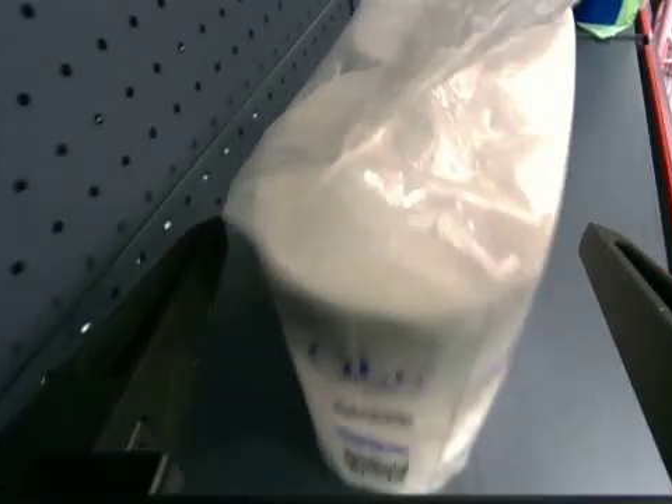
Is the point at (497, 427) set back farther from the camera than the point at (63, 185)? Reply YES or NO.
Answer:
NO
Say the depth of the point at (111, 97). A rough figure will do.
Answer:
It's 10 in away.
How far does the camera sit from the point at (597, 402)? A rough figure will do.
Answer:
Looks like 8 in.
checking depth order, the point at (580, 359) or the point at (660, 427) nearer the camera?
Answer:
The point at (660, 427) is nearer.
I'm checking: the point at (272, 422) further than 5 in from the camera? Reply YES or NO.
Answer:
YES
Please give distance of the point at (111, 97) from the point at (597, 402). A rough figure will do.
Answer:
Roughly 11 in.
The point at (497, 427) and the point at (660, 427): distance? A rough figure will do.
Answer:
About 5 in, straight-line.
